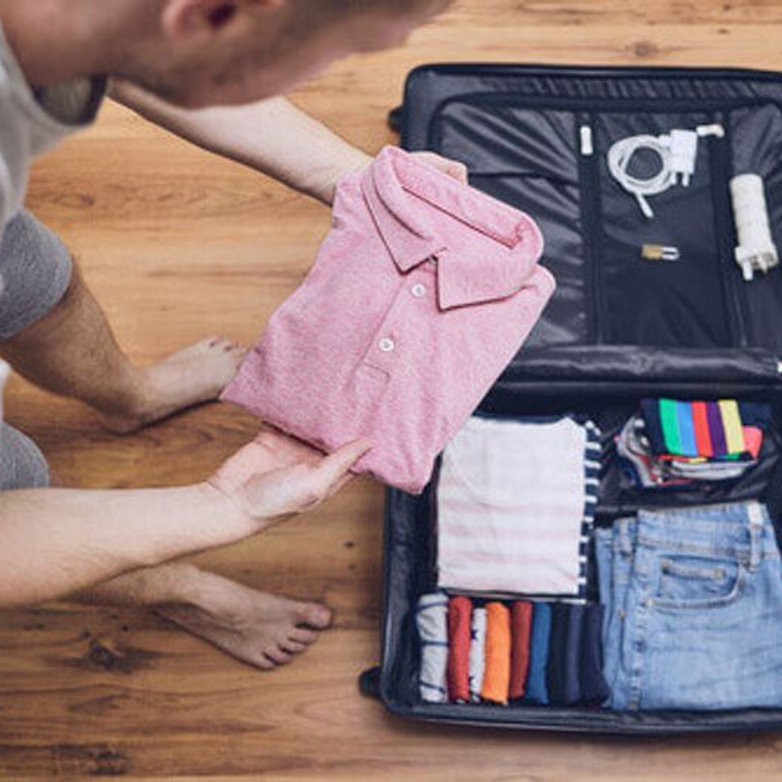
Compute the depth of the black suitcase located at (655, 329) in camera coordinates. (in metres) 1.95 m.
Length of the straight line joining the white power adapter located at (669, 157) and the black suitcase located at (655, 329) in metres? 0.25 m.
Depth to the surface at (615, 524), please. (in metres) 1.93 m.
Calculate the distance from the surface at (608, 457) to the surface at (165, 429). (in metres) 0.63 m.
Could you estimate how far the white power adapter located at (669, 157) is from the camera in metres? 1.99 m.
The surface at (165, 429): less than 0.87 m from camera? No.
